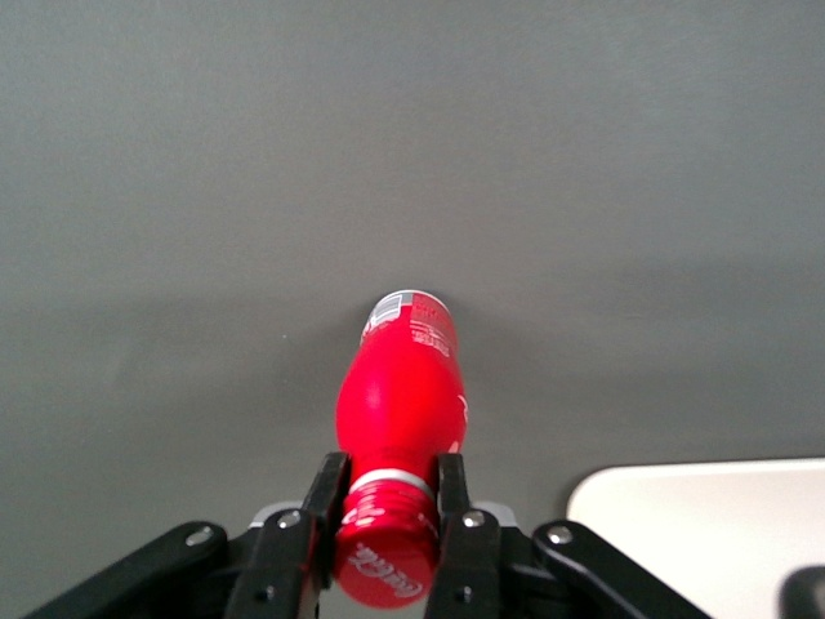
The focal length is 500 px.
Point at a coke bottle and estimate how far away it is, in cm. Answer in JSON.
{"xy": [393, 412], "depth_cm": 16.1}
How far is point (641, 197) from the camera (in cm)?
27.2
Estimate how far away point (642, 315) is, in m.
0.29
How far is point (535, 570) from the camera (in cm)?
9.7
